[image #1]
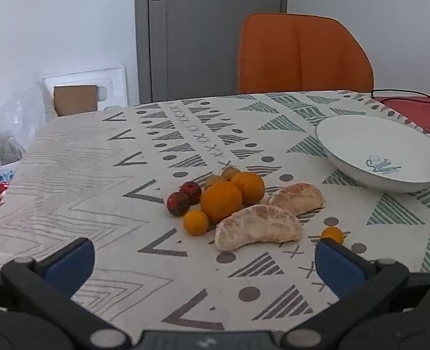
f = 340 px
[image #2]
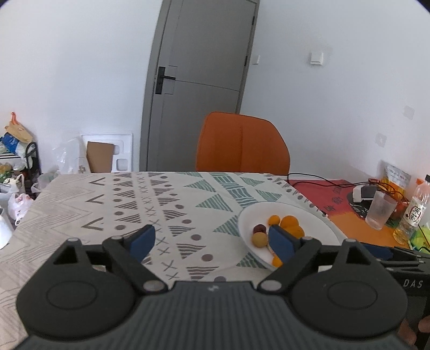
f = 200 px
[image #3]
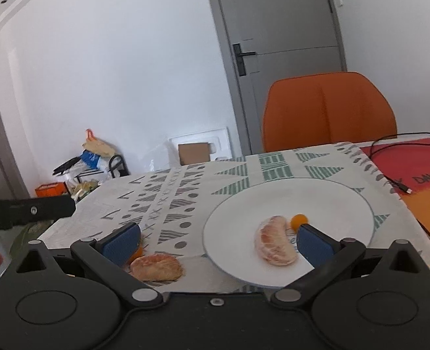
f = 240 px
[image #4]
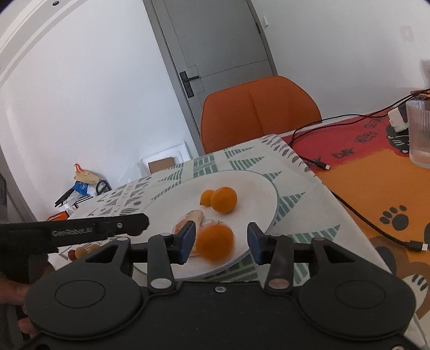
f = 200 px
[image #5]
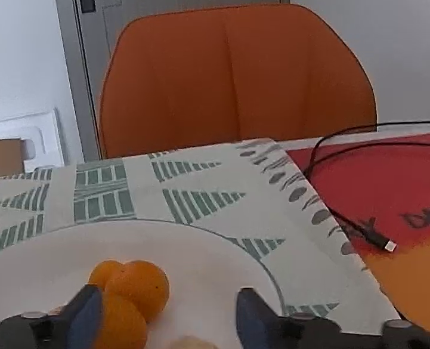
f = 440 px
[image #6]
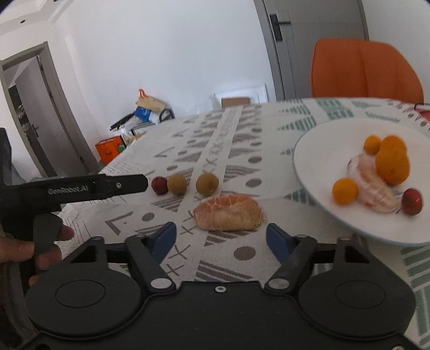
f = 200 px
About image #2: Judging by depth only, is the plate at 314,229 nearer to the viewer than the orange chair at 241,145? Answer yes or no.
yes
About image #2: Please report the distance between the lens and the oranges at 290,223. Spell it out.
thirty-five centimetres
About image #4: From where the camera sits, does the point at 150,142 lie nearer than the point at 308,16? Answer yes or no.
no
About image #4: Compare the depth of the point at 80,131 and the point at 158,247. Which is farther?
the point at 80,131
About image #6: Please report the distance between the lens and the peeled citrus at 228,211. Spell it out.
nineteen centimetres
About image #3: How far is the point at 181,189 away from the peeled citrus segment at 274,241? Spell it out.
twenty-seven centimetres
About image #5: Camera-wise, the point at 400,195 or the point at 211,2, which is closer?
the point at 400,195
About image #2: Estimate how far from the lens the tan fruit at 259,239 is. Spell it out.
thirty-two centimetres
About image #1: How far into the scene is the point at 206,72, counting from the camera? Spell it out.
one hundred eighty-six centimetres
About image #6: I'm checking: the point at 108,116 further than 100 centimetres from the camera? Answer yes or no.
yes
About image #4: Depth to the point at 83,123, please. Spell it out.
one hundred fifty-eight centimetres
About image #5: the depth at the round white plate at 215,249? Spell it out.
twenty-seven centimetres
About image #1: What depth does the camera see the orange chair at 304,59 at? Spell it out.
ninety-eight centimetres
